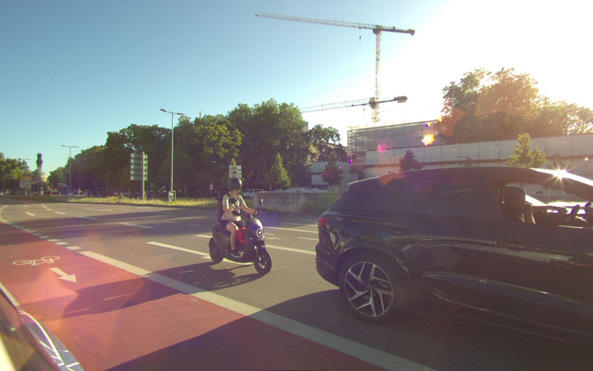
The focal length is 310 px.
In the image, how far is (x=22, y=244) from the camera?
339 inches

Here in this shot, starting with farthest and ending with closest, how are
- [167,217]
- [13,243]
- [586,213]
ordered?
[167,217]
[13,243]
[586,213]

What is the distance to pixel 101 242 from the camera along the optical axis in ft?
28.9

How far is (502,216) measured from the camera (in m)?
2.71

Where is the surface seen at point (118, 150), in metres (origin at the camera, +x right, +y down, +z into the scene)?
(-44.85, -8.55, 79.54)

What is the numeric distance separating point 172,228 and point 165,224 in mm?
1576

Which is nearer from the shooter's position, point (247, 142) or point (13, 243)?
point (13, 243)

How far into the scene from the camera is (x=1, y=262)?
653 cm

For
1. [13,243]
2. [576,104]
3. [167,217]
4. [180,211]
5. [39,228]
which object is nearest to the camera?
[13,243]

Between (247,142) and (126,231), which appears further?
(247,142)

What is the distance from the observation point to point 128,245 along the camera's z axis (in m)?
8.41

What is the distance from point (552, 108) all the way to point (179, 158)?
69045mm

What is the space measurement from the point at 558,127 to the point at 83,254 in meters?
70.0

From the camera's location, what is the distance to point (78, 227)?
1289 centimetres

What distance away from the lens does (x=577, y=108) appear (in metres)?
54.9

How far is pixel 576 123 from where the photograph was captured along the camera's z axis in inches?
2166

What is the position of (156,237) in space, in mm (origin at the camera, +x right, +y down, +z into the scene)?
(-4279, 1621, 9735)

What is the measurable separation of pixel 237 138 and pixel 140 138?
2500cm

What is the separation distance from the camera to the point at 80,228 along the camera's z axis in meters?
12.3

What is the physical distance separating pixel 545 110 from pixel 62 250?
2273 inches

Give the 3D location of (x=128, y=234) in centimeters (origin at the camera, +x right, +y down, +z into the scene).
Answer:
(-556, 166, 1051)

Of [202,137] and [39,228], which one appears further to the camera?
[202,137]

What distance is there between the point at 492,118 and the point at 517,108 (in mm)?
4920
